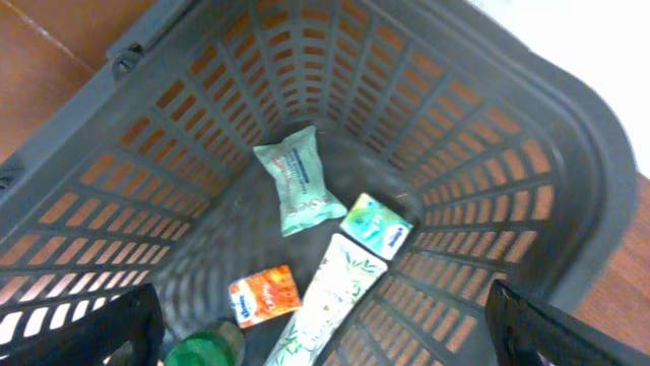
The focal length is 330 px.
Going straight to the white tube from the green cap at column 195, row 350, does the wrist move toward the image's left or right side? right
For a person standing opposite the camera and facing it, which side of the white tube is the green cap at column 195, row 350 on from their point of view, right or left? right
